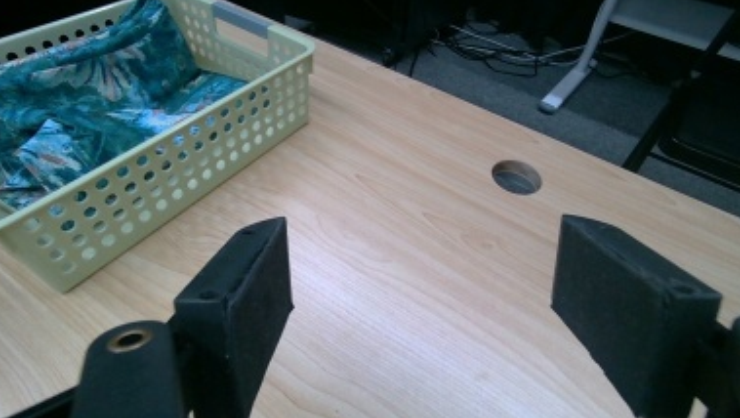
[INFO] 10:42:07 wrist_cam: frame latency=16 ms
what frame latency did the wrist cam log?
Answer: 16 ms
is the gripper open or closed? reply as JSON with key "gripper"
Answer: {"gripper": "open"}
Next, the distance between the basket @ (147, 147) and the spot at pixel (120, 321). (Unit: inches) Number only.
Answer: 4.8
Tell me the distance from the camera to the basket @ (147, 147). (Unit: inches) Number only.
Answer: 11.5
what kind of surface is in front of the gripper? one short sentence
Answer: It's a light wood-grain tabletop.
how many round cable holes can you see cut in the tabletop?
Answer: Just one
